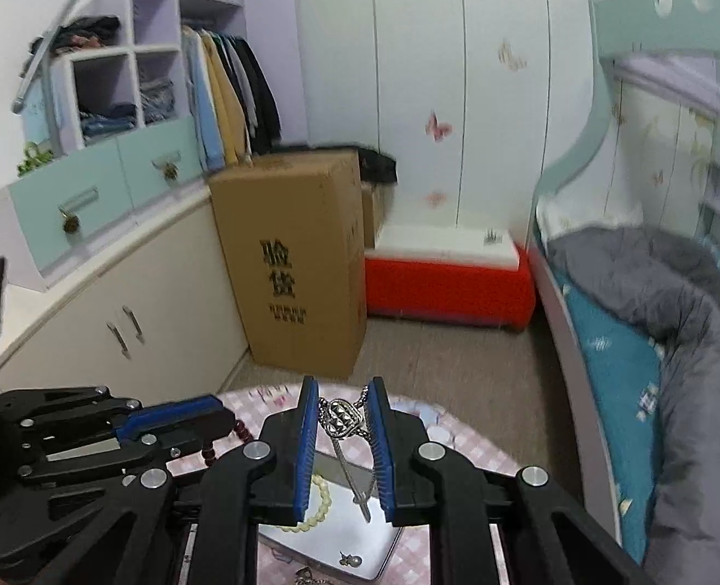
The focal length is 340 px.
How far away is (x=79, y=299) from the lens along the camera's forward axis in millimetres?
593

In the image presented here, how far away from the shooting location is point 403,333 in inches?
62.27

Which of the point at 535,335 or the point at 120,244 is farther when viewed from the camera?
the point at 535,335

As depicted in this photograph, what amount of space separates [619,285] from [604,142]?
0.783 metres

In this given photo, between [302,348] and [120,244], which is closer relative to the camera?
[120,244]

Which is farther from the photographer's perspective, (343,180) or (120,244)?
(343,180)

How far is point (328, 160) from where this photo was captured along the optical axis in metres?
1.039

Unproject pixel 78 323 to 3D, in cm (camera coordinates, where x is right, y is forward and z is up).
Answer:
(-65.9, 59.2, -6.9)

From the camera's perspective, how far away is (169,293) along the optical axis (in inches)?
35.97

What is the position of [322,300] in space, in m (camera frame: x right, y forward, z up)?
(-0.131, 1.177, -0.026)

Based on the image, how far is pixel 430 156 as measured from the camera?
148.4 cm

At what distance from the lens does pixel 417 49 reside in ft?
3.954

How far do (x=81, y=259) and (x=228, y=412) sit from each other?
2.835ft

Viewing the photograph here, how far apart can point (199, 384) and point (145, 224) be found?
1.933 feet

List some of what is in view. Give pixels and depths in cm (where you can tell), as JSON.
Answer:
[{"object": "studded heart pendant", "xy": [340, 416], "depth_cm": 12.4}, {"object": "pale bead bracelet", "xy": [320, 512]}, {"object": "cream cabinets", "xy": [123, 319], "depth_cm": 73.7}, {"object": "grey metal tin", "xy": [375, 566]}]

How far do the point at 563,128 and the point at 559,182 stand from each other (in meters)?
0.270

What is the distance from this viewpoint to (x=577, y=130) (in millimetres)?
1208

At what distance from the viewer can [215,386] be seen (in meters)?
1.175
